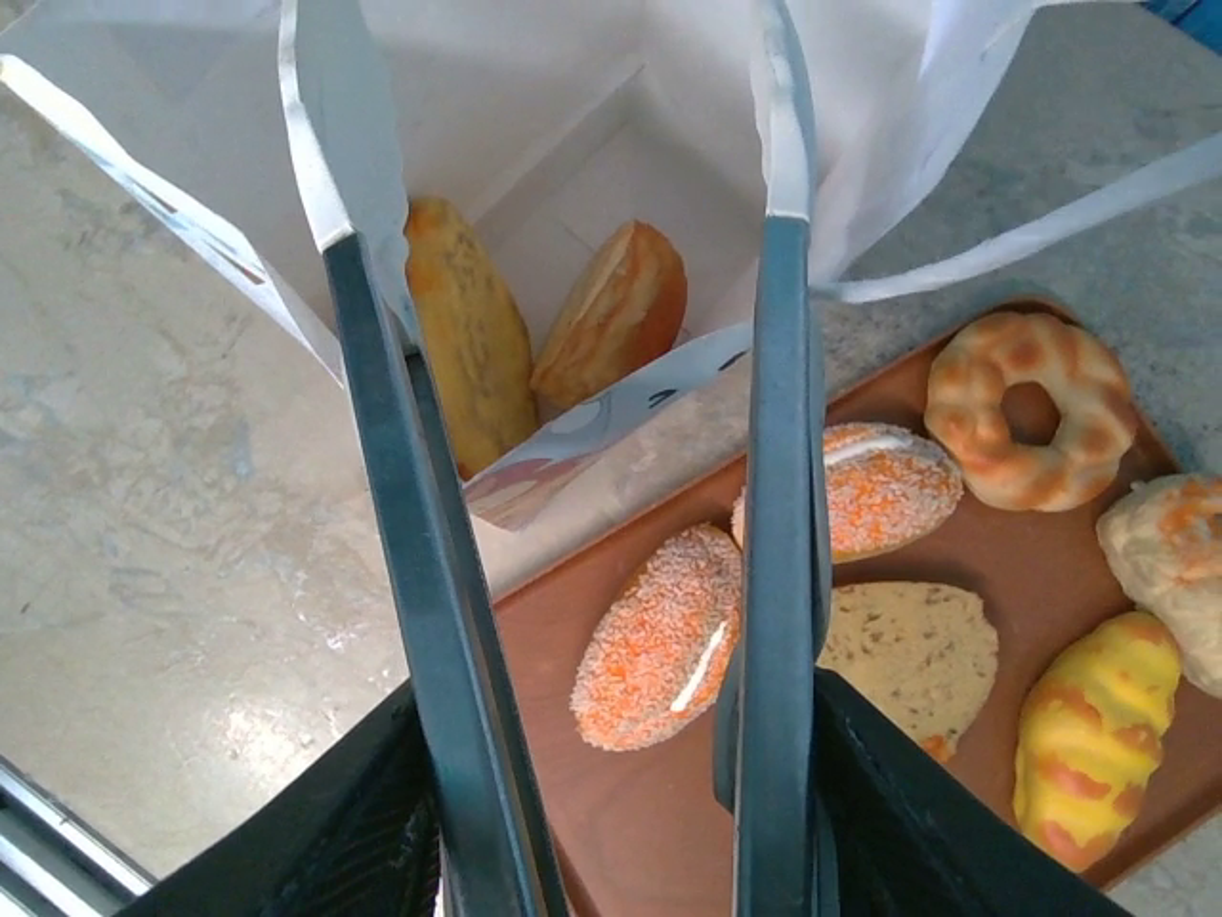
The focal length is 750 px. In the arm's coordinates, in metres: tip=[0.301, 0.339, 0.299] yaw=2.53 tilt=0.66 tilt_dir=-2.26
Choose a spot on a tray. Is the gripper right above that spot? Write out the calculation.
Tray: at (627, 826)
Spot straight below the gripper: (595, 616)
Gap right in the image ~ 0.015 m
Gap up in the image ~ -0.100 m
Image right, in the arm's axes = (cos(yaw), sin(yaw)) = (cos(2.53), sin(2.53)) = (-0.819, 0.574)
Image up, in the arm's axes = (-sin(yaw), cos(yaw)) = (-0.574, -0.819)
Move = gap right * image right + gap up * image up = 0.015 * (-0.819, 0.574) + (-0.100) * (-0.574, -0.819) = (0.045, 0.091) m
New position = tip + move = (0.301, 0.339) + (0.045, 0.091) = (0.346, 0.430) m
Length of the move = sqrt(0.045**2 + 0.091**2) = 0.102 m
Lined up (within 0.02 m)? 0.102 >= 0.02, so no
